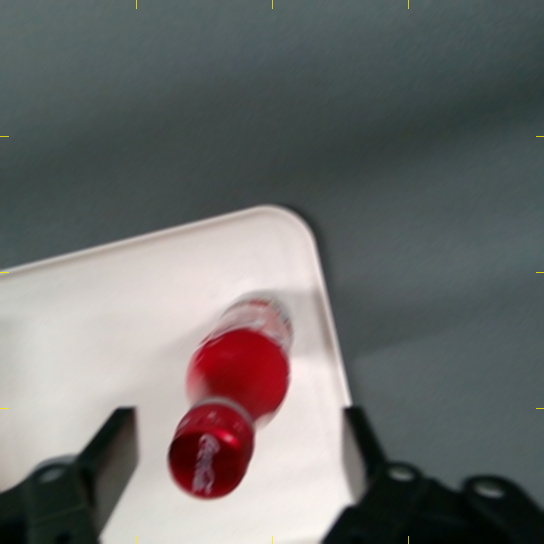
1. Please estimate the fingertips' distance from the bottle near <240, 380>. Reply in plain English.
Roughly 1.3 inches.
